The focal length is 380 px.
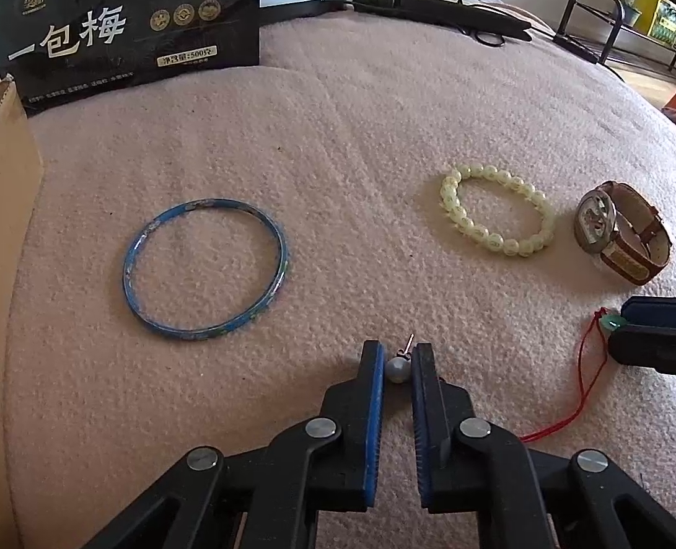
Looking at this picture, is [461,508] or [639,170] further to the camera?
[639,170]

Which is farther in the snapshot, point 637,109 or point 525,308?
point 637,109

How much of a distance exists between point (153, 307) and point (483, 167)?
172 mm

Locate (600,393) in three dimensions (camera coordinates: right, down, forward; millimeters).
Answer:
(100, 49, 118)

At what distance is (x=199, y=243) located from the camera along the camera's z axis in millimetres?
153

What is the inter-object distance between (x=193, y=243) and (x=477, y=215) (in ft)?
0.423

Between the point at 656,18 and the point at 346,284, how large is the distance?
2284mm

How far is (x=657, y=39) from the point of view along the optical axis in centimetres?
121.7

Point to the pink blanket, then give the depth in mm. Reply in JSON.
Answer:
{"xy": [455, 113], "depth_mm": 226}

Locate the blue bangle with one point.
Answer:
[206, 269]

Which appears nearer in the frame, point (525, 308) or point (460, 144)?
point (525, 308)

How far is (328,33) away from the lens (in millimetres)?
306

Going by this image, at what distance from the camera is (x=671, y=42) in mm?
1232

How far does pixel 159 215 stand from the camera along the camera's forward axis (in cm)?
15.9

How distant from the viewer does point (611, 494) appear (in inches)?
1.96

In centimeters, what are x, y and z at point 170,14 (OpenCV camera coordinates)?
(-13.1, -18.4, 21.2)

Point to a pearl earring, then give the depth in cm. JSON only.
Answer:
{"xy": [398, 371], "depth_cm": 11.9}

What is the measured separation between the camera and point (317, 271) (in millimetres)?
147

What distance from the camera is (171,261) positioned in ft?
0.483

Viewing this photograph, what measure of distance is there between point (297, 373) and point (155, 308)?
60 mm
